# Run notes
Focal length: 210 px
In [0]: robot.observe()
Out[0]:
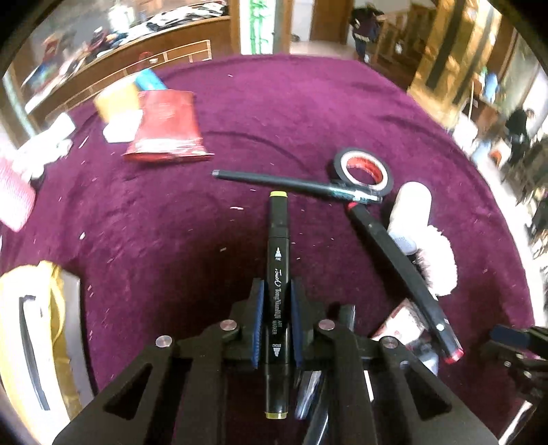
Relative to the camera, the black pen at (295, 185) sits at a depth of 17 centimetres.
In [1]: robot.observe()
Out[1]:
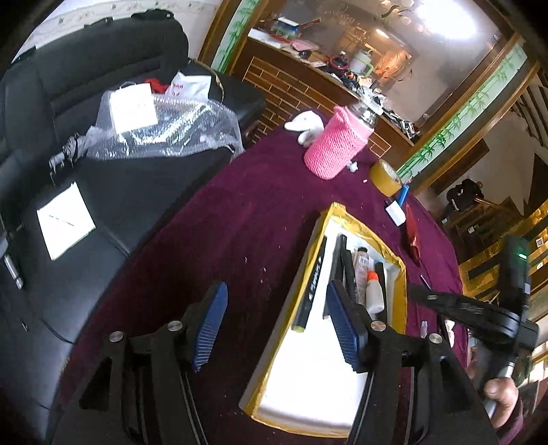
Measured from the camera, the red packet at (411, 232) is 43 centimetres away.
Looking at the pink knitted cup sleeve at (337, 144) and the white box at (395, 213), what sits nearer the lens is the pink knitted cup sleeve.
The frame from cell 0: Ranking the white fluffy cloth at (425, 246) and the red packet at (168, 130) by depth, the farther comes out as the red packet.
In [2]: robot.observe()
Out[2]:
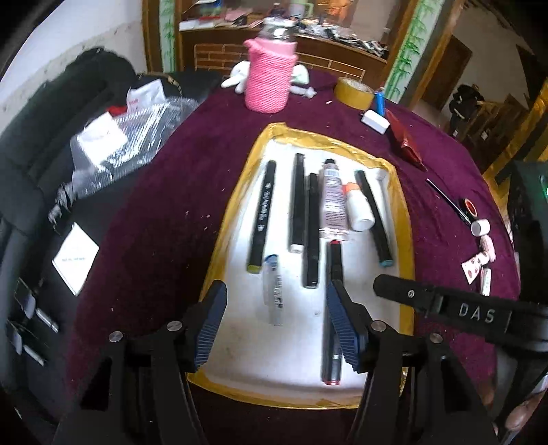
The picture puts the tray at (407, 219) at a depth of 20 centimetres.
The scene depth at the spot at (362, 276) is 21 centimetres.
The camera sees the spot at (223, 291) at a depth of 11 centimetres.
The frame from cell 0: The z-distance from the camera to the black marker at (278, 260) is 12 centimetres.
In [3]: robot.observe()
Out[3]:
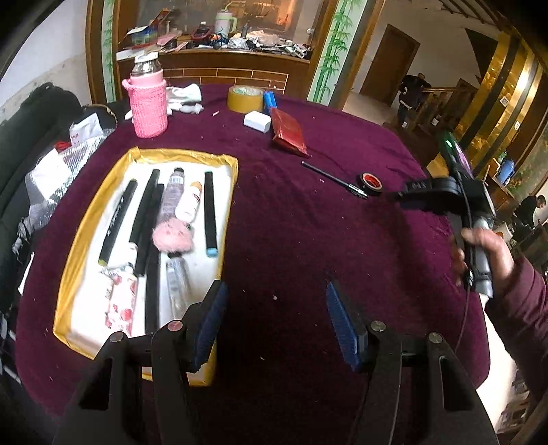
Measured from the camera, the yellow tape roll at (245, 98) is 44 centimetres away.
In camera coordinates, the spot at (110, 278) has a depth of 18 centimetres.
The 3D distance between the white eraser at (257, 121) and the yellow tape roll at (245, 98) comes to 10 centimetres.
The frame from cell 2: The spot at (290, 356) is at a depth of 16 centimetres.
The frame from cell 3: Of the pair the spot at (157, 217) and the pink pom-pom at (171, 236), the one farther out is the spot at (157, 217).
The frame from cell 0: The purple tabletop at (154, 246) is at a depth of 14 centimetres.
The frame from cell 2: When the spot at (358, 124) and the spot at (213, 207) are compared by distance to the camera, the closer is the spot at (213, 207).
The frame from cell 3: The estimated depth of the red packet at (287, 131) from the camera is 39 centimetres.
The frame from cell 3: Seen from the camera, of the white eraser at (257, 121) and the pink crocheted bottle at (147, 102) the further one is the white eraser.
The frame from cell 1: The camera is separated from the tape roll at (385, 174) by 49 centimetres.
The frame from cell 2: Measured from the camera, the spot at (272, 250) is 21 centimetres away.
